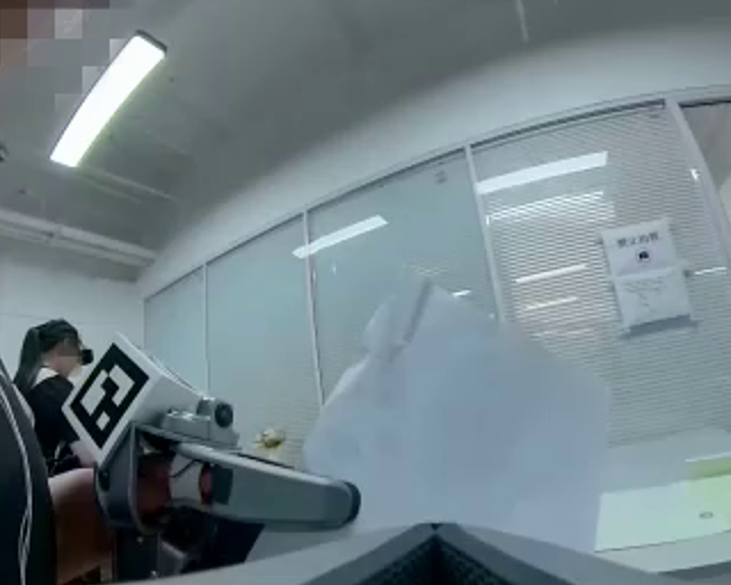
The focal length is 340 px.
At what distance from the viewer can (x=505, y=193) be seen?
1.69m

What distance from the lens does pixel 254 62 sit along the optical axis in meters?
2.61

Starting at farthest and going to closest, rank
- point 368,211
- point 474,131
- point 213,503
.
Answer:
point 368,211
point 474,131
point 213,503

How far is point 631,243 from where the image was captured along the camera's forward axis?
1.29 meters

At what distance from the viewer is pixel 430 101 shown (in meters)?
2.08

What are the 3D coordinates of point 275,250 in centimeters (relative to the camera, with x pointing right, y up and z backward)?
(-63.2, 30.0, -248.8)

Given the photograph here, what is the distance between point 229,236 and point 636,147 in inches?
110.27

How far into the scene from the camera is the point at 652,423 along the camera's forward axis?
1073mm

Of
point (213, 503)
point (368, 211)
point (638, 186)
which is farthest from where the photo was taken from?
point (368, 211)

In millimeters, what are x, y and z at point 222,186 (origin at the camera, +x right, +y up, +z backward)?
(-1252, 937, -3039)

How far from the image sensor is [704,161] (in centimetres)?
116.6

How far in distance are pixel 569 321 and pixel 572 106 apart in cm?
120.1

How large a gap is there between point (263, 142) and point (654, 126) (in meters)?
2.74

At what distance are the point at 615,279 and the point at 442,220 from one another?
940 millimetres

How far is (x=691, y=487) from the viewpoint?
518mm

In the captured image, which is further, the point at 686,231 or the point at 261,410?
the point at 261,410

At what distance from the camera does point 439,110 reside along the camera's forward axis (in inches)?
79.94

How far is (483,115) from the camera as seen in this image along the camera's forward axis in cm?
186.6

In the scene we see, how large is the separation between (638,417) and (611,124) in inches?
58.75

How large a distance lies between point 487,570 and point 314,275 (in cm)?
220.8

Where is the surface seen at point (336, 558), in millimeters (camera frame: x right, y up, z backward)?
(-11, -72, -80)

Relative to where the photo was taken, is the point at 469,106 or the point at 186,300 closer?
the point at 469,106

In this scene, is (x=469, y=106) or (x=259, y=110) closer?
(x=469, y=106)
